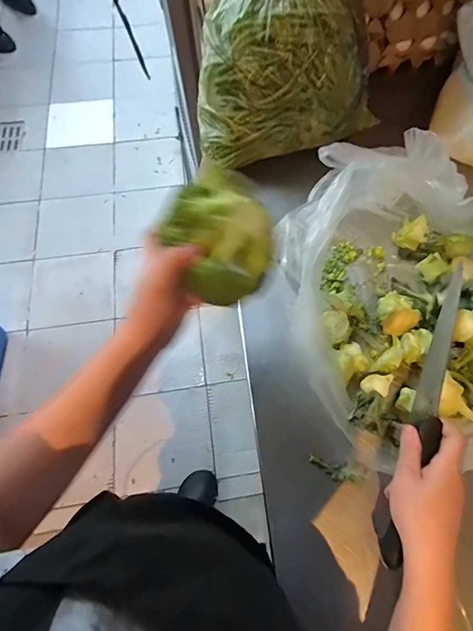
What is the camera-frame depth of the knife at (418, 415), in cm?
41.3
